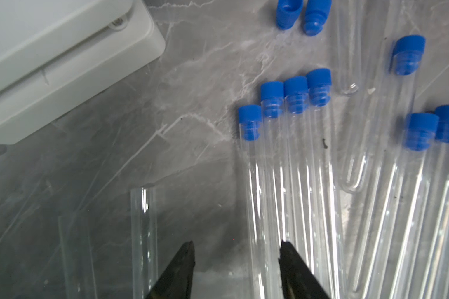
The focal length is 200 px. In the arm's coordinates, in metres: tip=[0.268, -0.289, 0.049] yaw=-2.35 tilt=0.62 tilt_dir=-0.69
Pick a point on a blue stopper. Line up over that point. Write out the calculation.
Blue stopper: pixel (290, 0)
Spot straight below the gripper: (244, 229)
Error right in the image ≈ 0.033 m
Error up in the image ≈ 0.144 m
Image right, in the arm's axes = (cos(yaw), sin(yaw)) = (cos(-2.35), sin(-2.35)) = (-0.703, -0.711)
Image up, in the arm's axes = (-sin(yaw), cos(yaw)) = (0.711, -0.703)
Move = error right × image right + error up × image up = 0.033 × (-0.703, -0.711) + 0.144 × (0.711, -0.703) = (0.079, -0.125) m
Goal = tip + move = (0.268, -0.289) + (0.079, -0.125) = (0.347, -0.414) m
Length of the move = √(0.079² + (-0.125)²) = 0.148 m
Already lined up (within 0.02 m)? 0.148 ≥ 0.02, so no
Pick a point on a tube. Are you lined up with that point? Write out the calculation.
Tube: pixel (320, 82)
Spot straight below the gripper: (244, 229)
Error right in the image ≈ 0.050 m
Error up in the image ≈ 0.089 m
Image right, in the arm's axes = (cos(yaw), sin(yaw)) = (cos(-2.35), sin(-2.35)) = (-0.703, -0.711)
Image up, in the arm's axes = (-sin(yaw), cos(yaw)) = (0.711, -0.703)
Move = error right × image right + error up × image up = 0.050 × (-0.703, -0.711) + 0.089 × (0.711, -0.703) = (0.028, -0.098) m
Goal = tip + move = (0.268, -0.289) + (0.028, -0.098) = (0.296, -0.387) m
Length of the move = √(0.028² + (-0.098)²) = 0.102 m
Lined up (within 0.02 m)? 0.102 ≥ 0.02, so no
